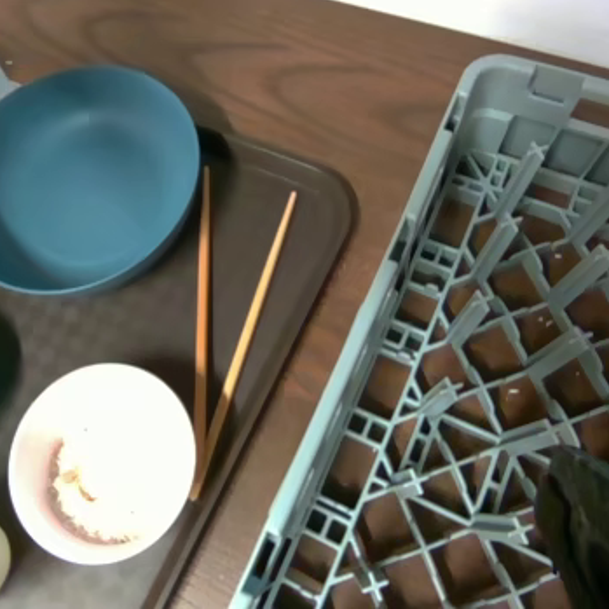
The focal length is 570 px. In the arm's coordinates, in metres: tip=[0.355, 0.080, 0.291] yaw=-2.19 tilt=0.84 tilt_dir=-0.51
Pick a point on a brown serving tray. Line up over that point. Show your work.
Brown serving tray: pixel (30, 337)
Spot straight below the gripper: (308, 523)
Gap right in the picture ≈ -0.210 m
Gap up in the picture ≈ 0.133 m
Picture right, in the arm's axes = (cos(yaw), sin(yaw)) = (cos(-2.19), sin(-2.19)) = (-0.580, -0.814)
Picture up, in the arm's axes = (-sin(yaw), cos(yaw)) = (0.814, -0.580)
Move = gap right × picture right + gap up × picture up = -0.210 × (-0.580, -0.814) + 0.133 × (0.814, -0.580) = (0.230, 0.094) m
Target = tip + move = (0.355, 0.080) + (0.230, 0.094) = (0.585, 0.174) m
Length of the move = √(0.230² + 0.094²) = 0.248 m
Lined up before the move (within 0.02 m)? 0.248 ≥ 0.02, so no
